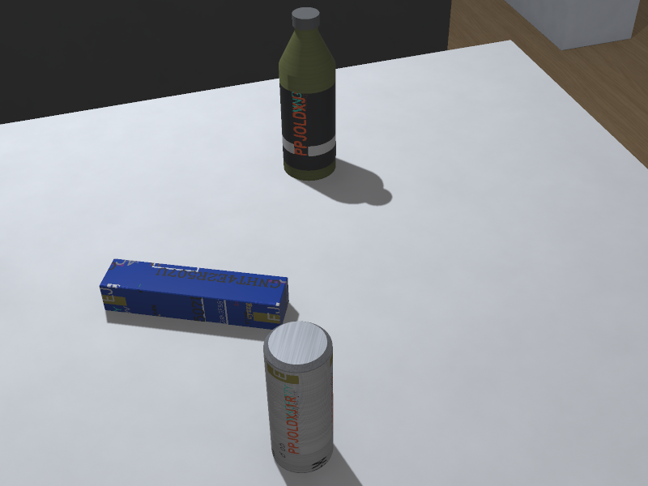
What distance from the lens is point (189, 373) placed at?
0.80 m

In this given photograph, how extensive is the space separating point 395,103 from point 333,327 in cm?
43.7

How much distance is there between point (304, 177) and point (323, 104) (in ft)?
0.34

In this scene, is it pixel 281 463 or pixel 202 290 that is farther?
pixel 202 290

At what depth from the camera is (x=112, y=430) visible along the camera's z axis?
0.75 m

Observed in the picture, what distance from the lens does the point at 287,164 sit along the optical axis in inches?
40.88

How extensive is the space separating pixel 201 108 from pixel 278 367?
0.61m

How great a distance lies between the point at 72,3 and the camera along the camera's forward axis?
131.5cm

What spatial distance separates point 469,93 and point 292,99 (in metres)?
0.33

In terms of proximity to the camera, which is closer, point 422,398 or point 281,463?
point 281,463

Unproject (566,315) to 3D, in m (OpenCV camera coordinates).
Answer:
(0.243, 0.073, 0.857)

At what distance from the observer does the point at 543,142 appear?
1097 mm

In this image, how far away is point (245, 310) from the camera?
2.737 feet

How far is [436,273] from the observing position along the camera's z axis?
907mm

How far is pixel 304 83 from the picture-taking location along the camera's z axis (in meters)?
0.95

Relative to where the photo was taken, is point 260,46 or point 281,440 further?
point 260,46

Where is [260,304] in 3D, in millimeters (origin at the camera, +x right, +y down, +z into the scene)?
(-61, 60, 826)
